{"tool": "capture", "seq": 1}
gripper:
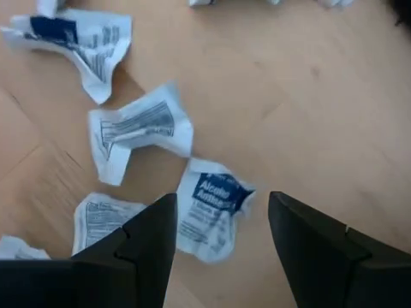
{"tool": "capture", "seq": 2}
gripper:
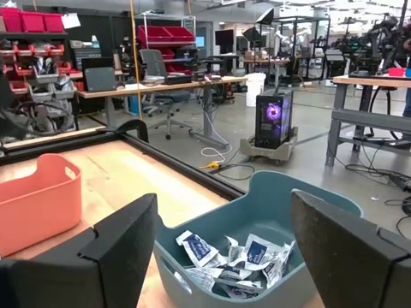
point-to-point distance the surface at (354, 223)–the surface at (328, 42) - 610 cm
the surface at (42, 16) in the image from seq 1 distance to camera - 11 cm
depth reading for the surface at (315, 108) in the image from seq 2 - 514 cm
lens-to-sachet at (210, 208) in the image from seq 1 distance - 12 cm
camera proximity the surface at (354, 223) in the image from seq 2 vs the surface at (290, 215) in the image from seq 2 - The surface at (354, 223) in the image from seq 2
